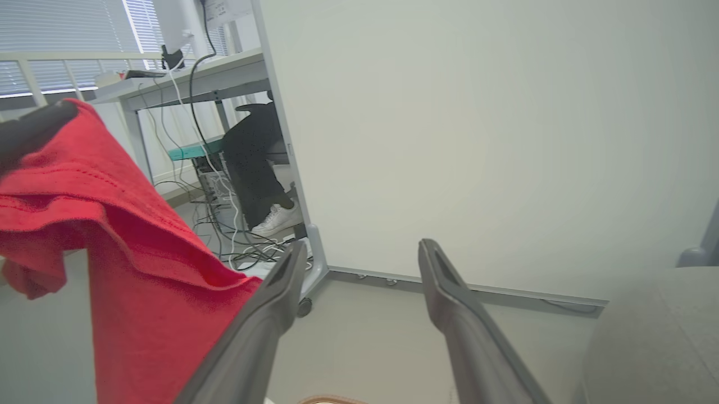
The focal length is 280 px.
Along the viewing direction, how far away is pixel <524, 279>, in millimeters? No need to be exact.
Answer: Approximately 739 millimeters.
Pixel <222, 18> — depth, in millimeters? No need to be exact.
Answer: Pixel <222, 18> sits about 1017 millimeters away.
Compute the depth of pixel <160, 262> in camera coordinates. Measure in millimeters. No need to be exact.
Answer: I'd estimate 166 millimeters.
